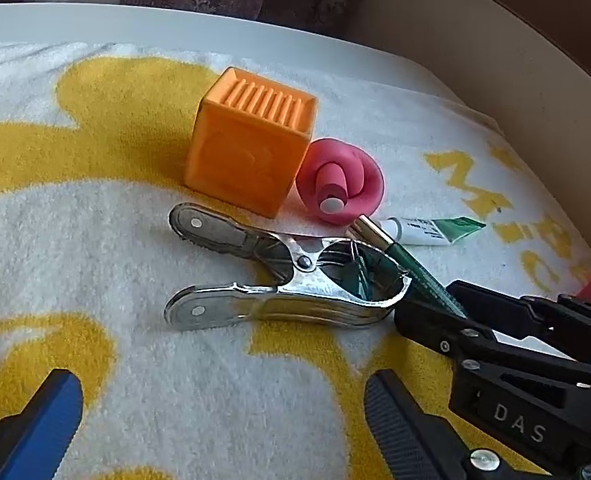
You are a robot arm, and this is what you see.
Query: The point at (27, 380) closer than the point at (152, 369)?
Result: Yes.
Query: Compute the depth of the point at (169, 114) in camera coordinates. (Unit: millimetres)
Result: Approximately 255 mm.
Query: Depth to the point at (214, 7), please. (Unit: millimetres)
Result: Approximately 633 mm.
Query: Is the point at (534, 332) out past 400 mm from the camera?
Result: No.
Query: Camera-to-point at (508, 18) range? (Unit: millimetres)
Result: Approximately 493 mm.
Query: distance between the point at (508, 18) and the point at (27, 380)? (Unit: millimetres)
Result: Approximately 665 mm.
